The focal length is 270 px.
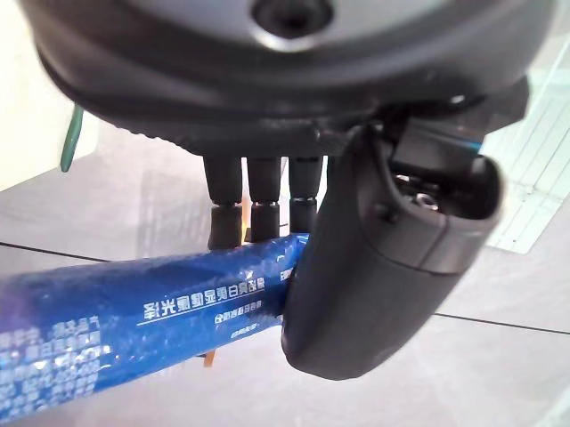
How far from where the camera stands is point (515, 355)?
716 mm

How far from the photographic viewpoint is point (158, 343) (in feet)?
0.233

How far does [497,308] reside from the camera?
0.657m

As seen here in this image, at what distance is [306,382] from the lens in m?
0.693

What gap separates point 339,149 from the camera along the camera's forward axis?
65mm

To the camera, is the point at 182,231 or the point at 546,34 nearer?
the point at 546,34

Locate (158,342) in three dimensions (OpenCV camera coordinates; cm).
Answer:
(-3.4, 3.1, 7.1)

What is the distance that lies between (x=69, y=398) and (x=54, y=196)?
54.2 centimetres

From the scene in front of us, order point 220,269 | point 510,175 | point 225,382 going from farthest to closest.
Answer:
point 225,382
point 510,175
point 220,269

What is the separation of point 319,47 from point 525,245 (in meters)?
0.785

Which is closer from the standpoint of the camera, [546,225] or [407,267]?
[407,267]

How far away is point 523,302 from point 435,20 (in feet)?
2.867

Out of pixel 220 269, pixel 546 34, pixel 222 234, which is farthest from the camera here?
pixel 222 234

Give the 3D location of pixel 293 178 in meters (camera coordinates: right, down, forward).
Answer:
(0.004, -0.026, 0.151)

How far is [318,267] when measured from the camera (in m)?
0.063

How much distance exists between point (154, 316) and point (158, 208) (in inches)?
18.90

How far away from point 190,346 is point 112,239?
53.1 centimetres

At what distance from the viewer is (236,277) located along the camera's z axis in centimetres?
9.2

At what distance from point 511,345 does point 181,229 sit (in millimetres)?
880

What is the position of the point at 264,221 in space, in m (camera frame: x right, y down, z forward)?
(-0.011, -0.001, 0.144)

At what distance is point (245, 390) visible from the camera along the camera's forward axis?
2.262 ft

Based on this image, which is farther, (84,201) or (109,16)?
(84,201)

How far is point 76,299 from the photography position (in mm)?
62
